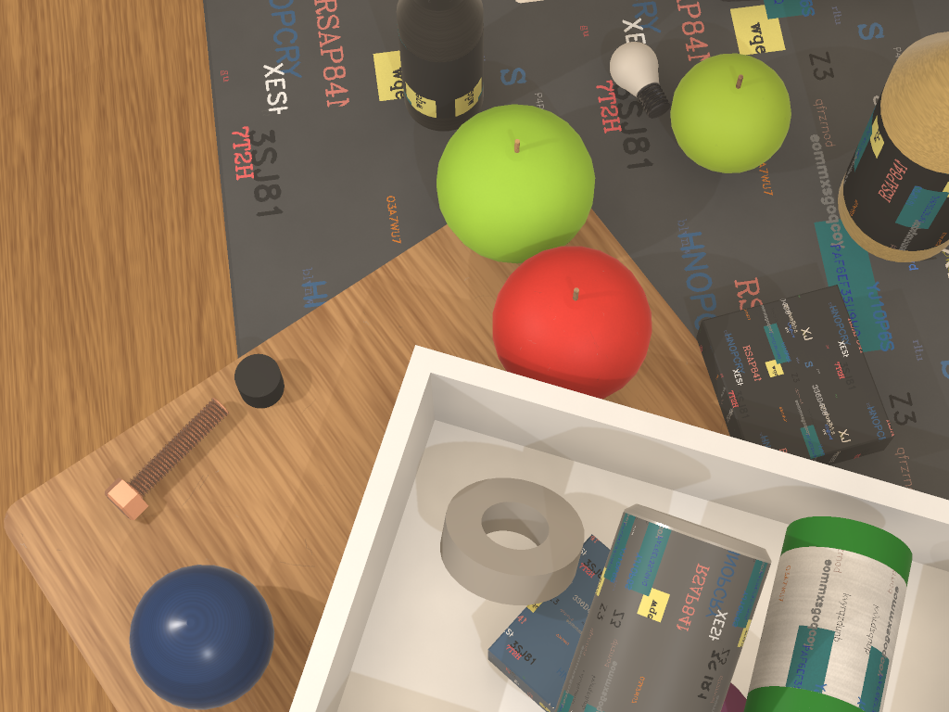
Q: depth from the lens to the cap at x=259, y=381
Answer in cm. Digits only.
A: 85.6
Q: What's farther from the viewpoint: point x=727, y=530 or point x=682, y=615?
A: point x=727, y=530
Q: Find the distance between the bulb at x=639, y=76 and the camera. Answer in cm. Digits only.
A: 90.9
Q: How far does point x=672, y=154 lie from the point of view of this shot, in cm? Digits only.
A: 91.8
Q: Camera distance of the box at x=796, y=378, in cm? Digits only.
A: 84.6
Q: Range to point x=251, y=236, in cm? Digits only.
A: 90.3
